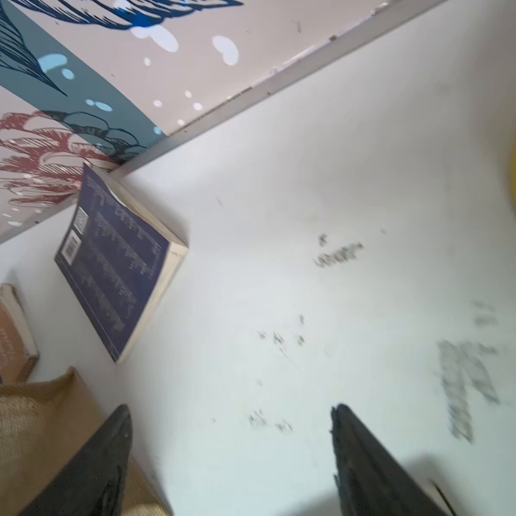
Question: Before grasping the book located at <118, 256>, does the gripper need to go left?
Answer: yes

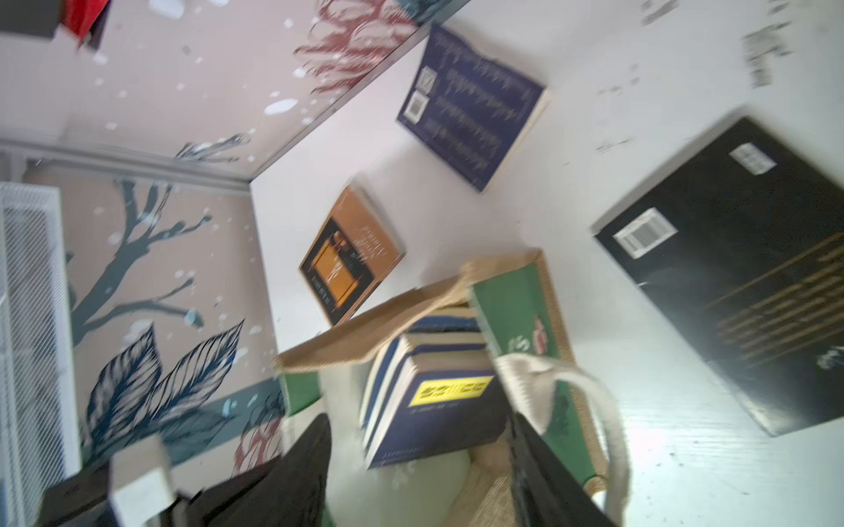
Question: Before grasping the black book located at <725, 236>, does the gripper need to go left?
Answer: no

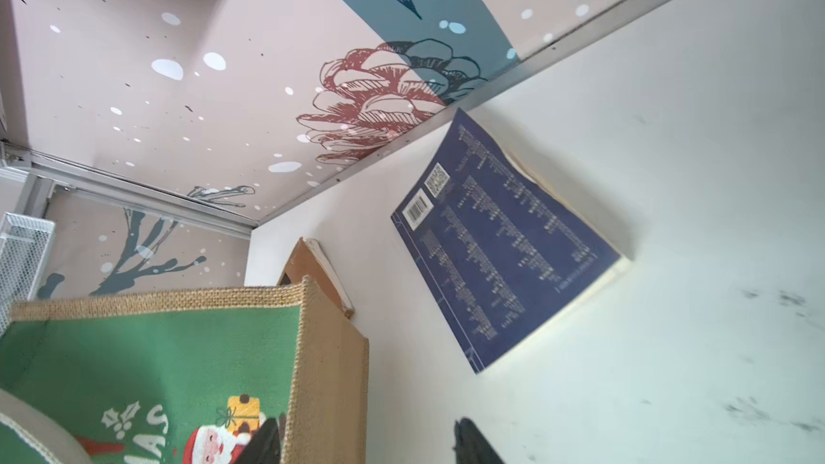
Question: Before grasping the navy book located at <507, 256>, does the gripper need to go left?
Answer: no

